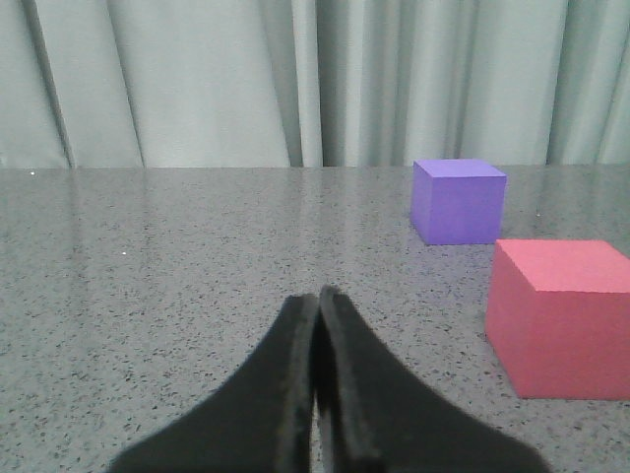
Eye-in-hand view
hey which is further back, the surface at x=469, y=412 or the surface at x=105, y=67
surface at x=105, y=67
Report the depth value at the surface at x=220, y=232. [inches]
17
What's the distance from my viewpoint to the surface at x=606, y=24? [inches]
24
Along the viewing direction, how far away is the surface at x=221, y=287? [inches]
13
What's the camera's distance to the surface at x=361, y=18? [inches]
24
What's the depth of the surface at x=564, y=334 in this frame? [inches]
9
